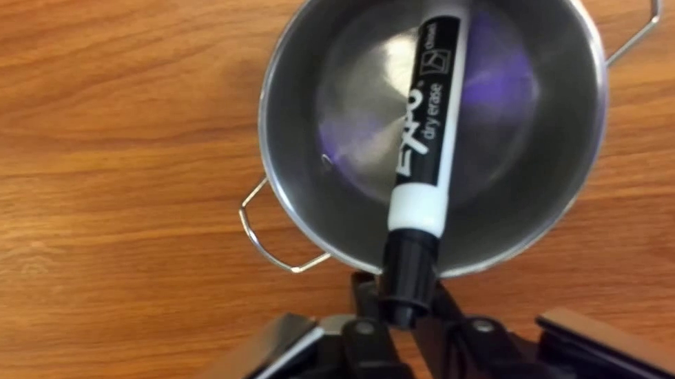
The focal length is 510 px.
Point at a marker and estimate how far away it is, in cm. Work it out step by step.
Location: (431, 117)
Opposite edges: (398, 161), (452, 168)
Apparent span = √((452 − 398)² + (168 − 161)²) = 54 px
Real span ≈ 1.7 cm
Distance = focal length × real span / apparent span = 510 × 1.7 / 54 = 16.1 cm
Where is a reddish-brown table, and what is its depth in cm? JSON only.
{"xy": [78, 171], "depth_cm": 25.2}
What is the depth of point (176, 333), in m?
0.278
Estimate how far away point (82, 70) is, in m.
0.233
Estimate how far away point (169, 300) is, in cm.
27.1
